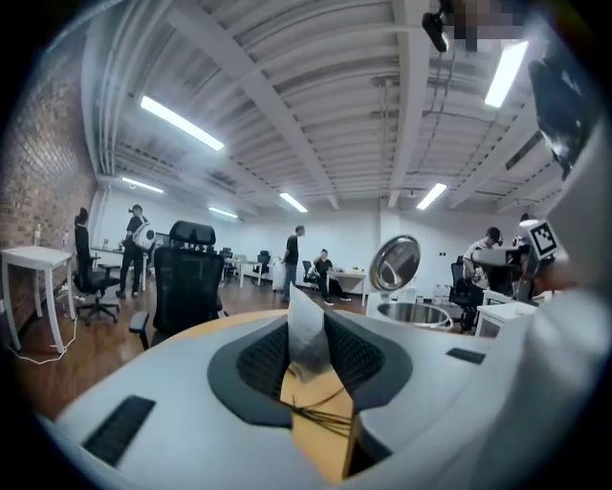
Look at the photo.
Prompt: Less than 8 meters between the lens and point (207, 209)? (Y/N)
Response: Y

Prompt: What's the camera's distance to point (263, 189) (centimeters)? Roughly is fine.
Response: 344 centimeters

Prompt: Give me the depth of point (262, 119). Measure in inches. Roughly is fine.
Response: 64 inches

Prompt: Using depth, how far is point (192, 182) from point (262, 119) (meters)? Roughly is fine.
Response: 2.22 meters

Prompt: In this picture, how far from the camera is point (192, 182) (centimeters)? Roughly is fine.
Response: 263 centimeters

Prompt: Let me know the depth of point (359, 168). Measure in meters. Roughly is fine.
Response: 2.66 meters

